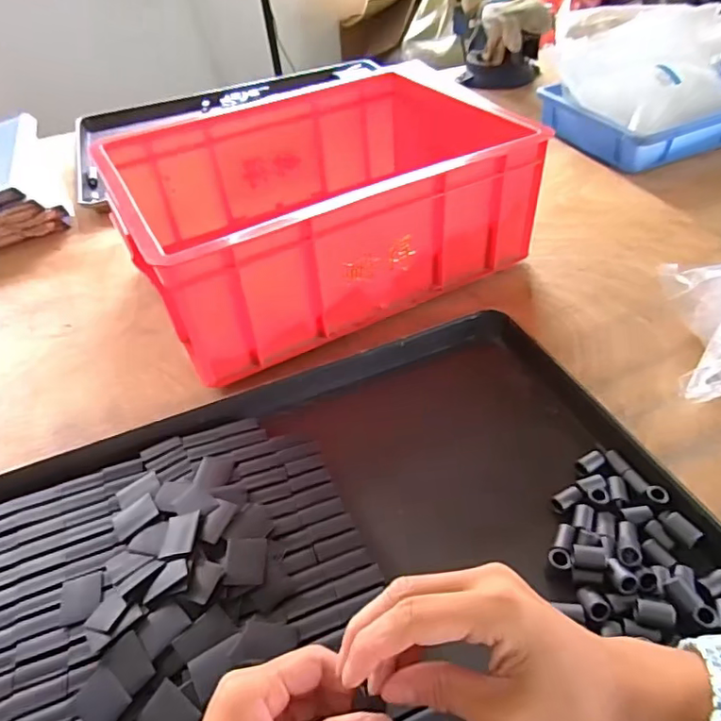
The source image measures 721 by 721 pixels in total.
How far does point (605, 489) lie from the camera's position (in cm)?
40.8

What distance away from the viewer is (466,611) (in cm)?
24.7

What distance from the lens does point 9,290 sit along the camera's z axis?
0.69 metres

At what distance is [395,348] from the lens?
527 millimetres

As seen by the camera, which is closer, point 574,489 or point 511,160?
point 574,489

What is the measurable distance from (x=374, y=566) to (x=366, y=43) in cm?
250.0

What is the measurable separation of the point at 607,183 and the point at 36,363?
72.5 cm

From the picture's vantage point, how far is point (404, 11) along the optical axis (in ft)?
7.39

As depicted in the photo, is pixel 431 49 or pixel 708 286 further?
pixel 431 49

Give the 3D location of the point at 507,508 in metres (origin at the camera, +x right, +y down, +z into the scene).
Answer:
(0.113, 0.114, 0.430)

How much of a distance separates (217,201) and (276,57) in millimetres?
1800

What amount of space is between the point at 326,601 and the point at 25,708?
18.7 cm

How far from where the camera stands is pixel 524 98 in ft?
3.37

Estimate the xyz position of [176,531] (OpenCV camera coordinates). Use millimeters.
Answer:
(-130, 121, 394)

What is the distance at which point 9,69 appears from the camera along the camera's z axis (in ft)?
7.33

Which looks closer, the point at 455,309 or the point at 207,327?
the point at 207,327

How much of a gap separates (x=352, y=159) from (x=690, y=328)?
0.47 m

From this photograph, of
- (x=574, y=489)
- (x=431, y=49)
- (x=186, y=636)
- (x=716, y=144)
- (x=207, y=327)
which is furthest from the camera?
(x=431, y=49)

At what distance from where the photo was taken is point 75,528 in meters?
0.42

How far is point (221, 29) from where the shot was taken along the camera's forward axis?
242.9cm

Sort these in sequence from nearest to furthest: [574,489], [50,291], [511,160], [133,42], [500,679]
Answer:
[500,679] < [574,489] < [511,160] < [50,291] < [133,42]

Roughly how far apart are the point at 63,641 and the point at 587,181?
76.1 cm

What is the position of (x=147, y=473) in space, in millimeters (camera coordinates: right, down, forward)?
(-169, 89, 443)
